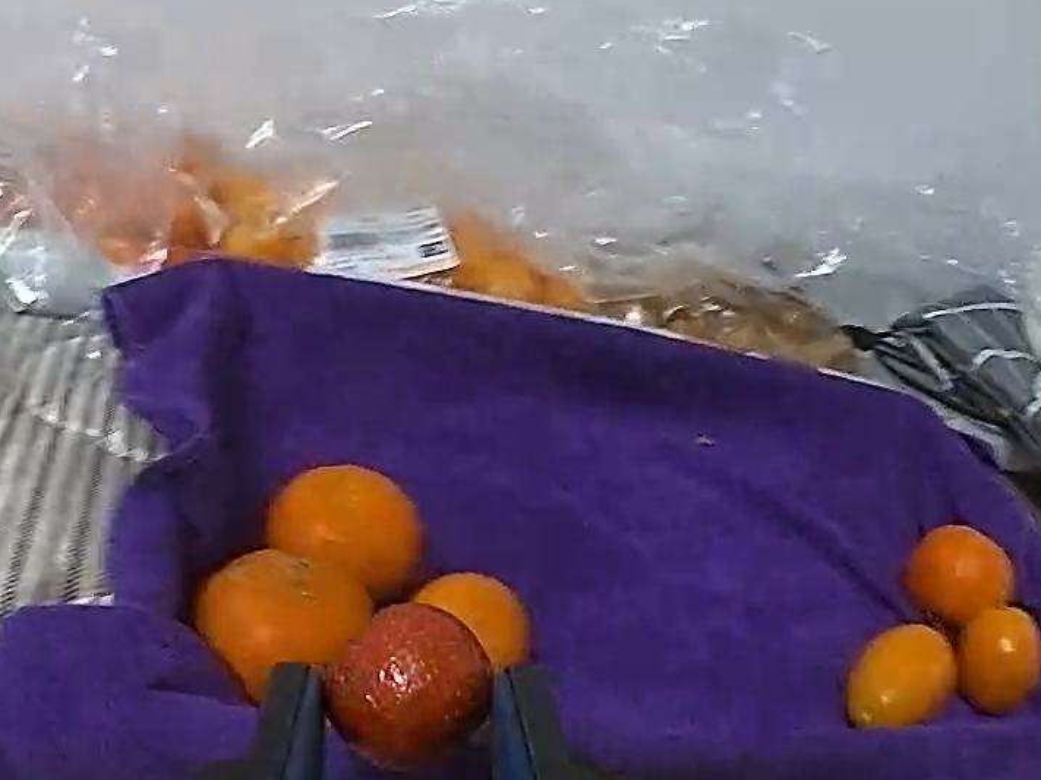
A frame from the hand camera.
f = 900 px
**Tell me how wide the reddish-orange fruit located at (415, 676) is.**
approximately 0.022 m

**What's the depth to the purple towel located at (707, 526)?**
approximately 0.309 m

